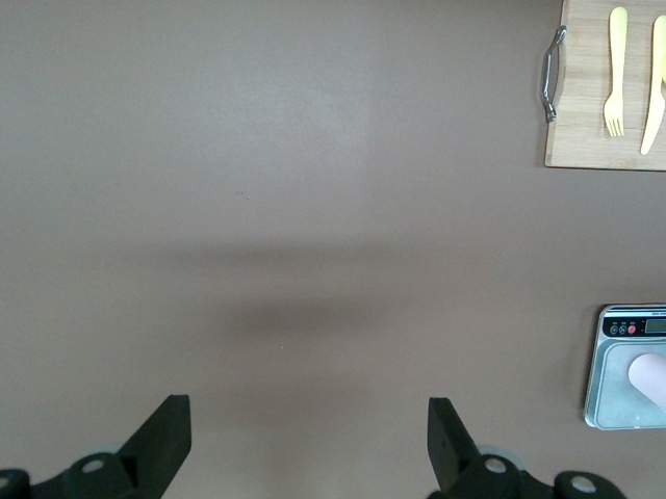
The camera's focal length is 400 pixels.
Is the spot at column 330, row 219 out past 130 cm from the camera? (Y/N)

N

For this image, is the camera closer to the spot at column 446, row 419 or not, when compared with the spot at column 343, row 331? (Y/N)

Y

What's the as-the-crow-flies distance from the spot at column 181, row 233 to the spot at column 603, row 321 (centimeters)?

I get 61.8 cm.

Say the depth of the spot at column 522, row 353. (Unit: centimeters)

Maybe 61.4 cm.

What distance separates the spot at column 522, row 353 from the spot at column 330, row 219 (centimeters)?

Approximately 36.2 cm.

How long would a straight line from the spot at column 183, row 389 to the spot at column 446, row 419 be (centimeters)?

It's about 52.5 cm.

